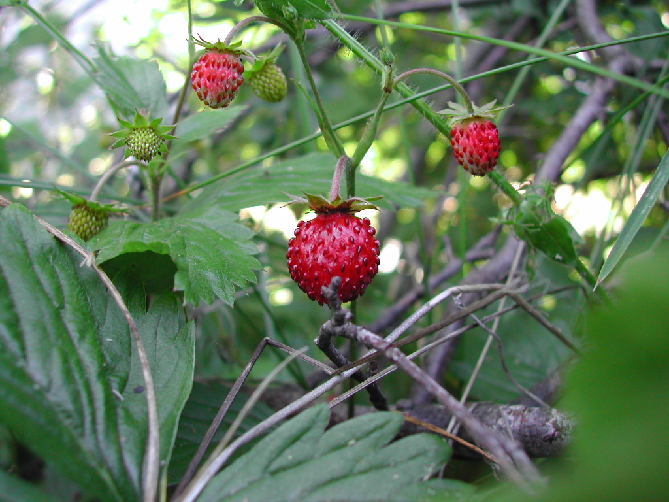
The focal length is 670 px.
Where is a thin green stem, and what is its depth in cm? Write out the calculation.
Pixel: (319, 104)
Edges: (294, 38), (340, 157)
Size in pixels = sqrt((340 - 294)^2 + (157 - 38)^2) = 128 px
Actual size: about 1.9 cm
Distance from the camera = focal length * actual size / size in pixels = 670 * 1.9 / 128 = 9.9 cm
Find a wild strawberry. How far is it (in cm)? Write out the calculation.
Pixel: (334, 249)
Edges: (326, 302), (340, 199)
Size in pixels = sqrt((340 - 326)^2 + (302 - 199)^2) = 104 px
Actual size: about 1.5 cm
Distance from the camera = focal length * actual size / size in pixels = 670 * 1.5 / 104 = 9.7 cm
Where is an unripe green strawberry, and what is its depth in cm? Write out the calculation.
Pixel: (142, 137)
Edges: (112, 135), (176, 136)
Size in pixels = sqrt((176 - 112)^2 + (136 - 135)^2) = 64 px
Actual size: about 1.0 cm
Distance from the camera = focal length * actual size / size in pixels = 670 * 1.0 / 64 = 10.5 cm
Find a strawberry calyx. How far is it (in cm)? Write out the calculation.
Pixel: (334, 203)
Edges: (287, 202), (380, 210)
Size in pixels = sqrt((380 - 287)^2 + (210 - 202)^2) = 93 px
Actual size: about 1.3 cm
Distance from the camera = focal length * actual size / size in pixels = 670 * 1.3 / 93 = 9.4 cm
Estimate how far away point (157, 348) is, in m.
0.093
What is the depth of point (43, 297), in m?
0.087
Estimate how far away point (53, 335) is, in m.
0.085
